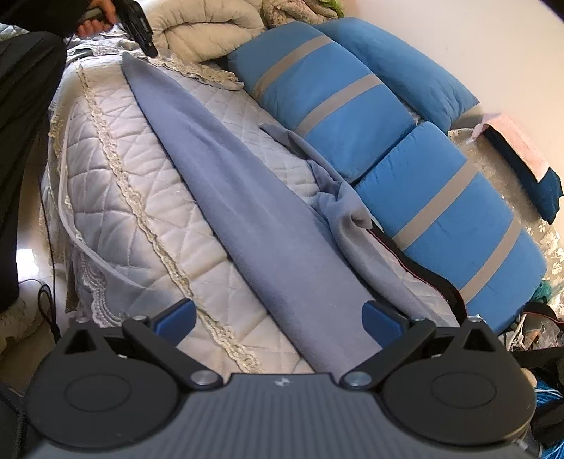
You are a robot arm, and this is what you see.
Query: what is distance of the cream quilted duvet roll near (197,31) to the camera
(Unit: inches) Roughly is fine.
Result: Maybe 22 in.
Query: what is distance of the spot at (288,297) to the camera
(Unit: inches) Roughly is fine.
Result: Maybe 9 in.
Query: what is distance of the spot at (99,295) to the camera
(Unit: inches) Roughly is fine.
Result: Maybe 7 in.
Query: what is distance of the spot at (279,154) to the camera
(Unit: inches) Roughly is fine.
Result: Maybe 20 in.
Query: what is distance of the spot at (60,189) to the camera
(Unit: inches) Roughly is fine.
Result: Maybe 8 in.
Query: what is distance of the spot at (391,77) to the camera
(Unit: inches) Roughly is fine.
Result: Maybe 26 in.
